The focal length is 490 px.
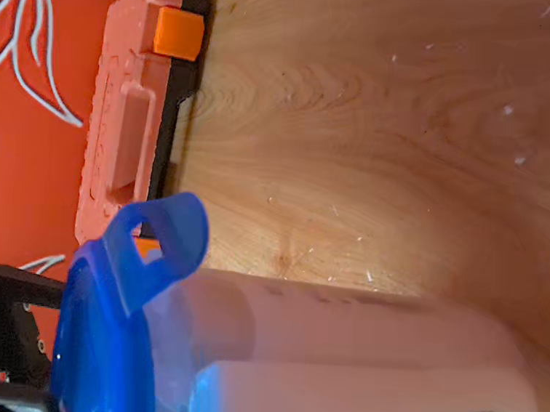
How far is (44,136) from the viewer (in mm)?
551

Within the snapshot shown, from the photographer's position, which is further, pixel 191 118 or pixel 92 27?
pixel 92 27

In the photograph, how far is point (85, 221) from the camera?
53.1 centimetres

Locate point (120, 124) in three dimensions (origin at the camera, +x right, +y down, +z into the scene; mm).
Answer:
(-144, -73, 449)

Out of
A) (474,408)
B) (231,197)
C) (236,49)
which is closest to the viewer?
(474,408)

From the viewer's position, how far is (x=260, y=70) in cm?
36.4

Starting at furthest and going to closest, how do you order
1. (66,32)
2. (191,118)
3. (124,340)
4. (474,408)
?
(66,32) → (191,118) → (474,408) → (124,340)

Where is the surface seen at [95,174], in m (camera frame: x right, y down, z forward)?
(-0.194, -0.035, 0.511)

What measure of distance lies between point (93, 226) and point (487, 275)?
1.258ft

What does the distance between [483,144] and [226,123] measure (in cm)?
21.1

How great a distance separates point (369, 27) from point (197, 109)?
19.8 centimetres

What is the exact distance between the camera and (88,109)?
0.575 metres

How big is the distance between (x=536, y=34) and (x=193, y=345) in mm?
163

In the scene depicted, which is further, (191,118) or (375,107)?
(191,118)

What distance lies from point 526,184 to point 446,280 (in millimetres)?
41

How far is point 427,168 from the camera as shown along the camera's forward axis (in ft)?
0.786

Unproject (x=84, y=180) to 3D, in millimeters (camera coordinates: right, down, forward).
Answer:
(-225, -32, 556)

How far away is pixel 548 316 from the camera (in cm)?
19.2

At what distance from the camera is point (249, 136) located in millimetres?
364

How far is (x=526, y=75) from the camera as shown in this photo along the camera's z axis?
0.699 ft

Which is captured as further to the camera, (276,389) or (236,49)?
(236,49)

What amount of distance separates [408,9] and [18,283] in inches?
8.18

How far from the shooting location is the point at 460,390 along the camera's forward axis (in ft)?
0.519
